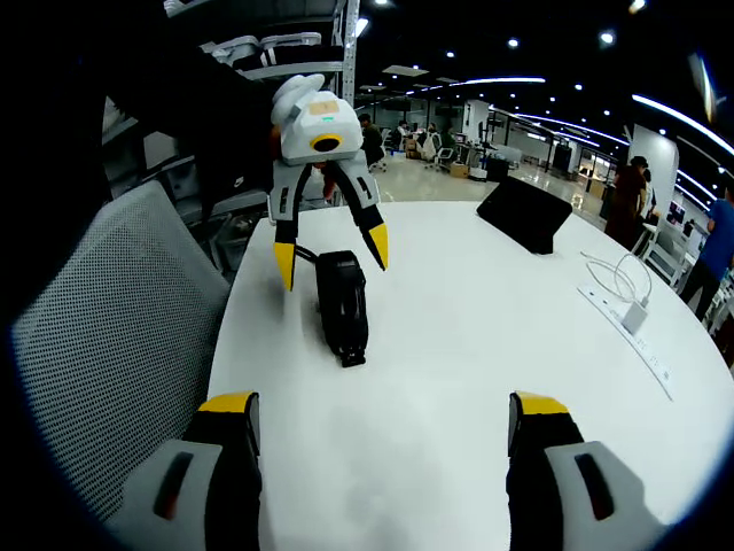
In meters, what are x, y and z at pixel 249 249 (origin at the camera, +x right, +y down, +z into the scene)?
(-0.245, -0.061, 0.424)

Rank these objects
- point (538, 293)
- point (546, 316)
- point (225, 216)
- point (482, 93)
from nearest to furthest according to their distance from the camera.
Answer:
1. point (546, 316)
2. point (538, 293)
3. point (225, 216)
4. point (482, 93)

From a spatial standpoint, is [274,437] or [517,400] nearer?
[517,400]

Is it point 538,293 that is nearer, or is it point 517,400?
point 517,400

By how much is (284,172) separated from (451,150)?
5055 millimetres

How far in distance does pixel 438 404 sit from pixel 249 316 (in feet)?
0.807

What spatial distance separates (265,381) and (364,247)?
28.5cm

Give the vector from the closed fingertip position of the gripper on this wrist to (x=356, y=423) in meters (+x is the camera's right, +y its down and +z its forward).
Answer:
(-0.021, 0.060, 0.058)

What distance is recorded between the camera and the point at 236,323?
0.270 metres

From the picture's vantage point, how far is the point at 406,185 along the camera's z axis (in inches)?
135.18

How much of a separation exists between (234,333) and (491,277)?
14.99 inches

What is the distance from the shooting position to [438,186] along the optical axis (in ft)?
11.368

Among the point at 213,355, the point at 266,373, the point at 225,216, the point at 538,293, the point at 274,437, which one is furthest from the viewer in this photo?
the point at 225,216

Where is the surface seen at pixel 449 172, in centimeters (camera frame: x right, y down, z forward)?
(146.4, -218.3, 439.9)

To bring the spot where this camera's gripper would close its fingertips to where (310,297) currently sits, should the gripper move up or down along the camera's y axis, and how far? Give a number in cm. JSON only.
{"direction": "up", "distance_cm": 4.0}

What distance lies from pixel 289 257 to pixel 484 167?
515.8 cm

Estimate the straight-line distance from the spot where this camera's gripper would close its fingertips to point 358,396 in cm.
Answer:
9.3

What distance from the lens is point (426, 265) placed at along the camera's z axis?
384 mm

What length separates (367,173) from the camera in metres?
0.240

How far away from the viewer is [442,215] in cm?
57.1

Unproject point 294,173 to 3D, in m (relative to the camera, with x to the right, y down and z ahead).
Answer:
(-0.084, -0.110, 0.222)

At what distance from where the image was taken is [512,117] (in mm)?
4419

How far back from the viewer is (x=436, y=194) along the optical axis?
3127mm

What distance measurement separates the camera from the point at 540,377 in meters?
0.211

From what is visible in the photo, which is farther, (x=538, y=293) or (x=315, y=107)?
(x=538, y=293)

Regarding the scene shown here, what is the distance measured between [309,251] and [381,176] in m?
3.857

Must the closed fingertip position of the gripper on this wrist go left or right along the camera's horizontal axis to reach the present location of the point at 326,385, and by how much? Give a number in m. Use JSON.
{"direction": "left", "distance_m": 0.051}
